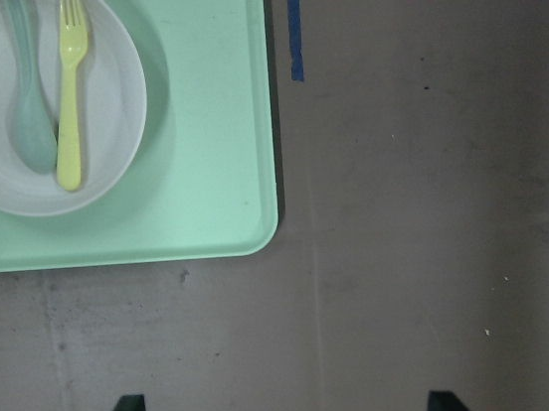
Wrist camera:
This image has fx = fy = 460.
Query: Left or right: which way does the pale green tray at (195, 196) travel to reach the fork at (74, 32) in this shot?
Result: Left
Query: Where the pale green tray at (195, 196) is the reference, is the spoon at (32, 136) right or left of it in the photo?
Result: Left
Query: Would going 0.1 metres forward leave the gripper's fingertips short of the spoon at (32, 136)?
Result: Yes
